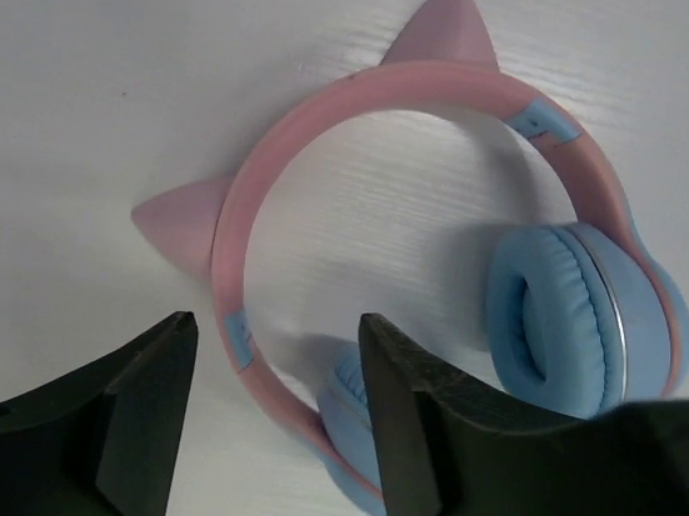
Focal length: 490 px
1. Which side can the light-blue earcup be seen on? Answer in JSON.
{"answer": "right"}
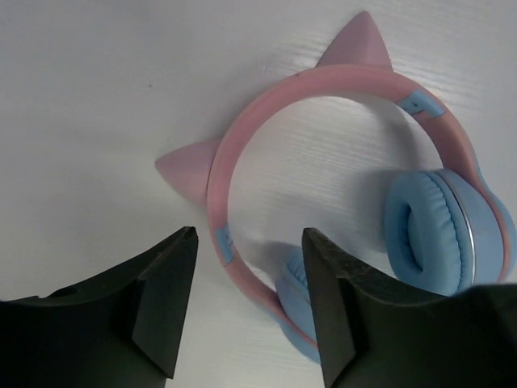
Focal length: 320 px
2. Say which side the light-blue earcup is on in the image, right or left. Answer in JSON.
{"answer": "right"}
